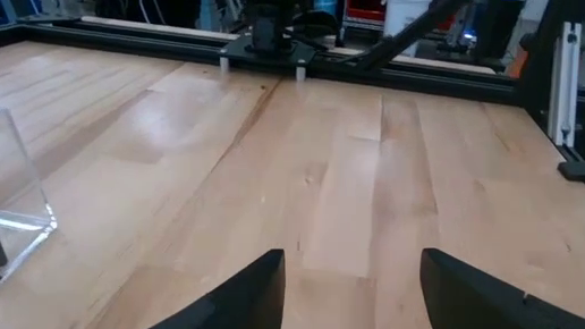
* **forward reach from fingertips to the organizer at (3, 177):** 16.2 cm.
